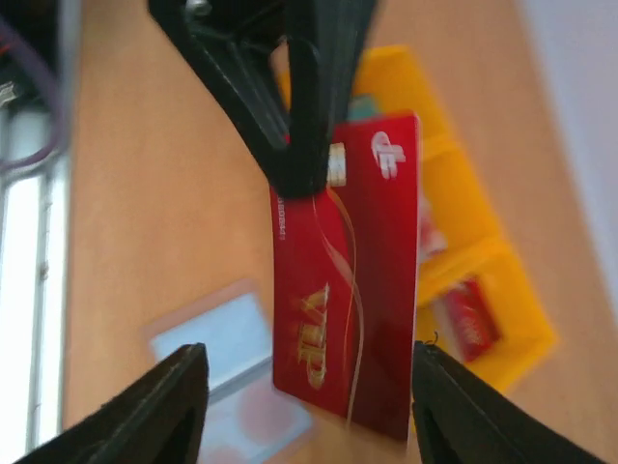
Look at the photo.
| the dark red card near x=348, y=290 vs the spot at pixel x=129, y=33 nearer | The dark red card near x=348, y=290 |
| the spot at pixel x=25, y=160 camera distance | 31.0 centimetres |
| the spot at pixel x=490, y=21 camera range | 60.8 centimetres |
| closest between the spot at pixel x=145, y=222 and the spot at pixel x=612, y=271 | The spot at pixel x=145, y=222 |
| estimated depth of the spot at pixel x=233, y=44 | 12.2 centimetres |
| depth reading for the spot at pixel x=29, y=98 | 31.9 centimetres |
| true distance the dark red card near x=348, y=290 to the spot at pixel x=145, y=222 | 27.4 centimetres |
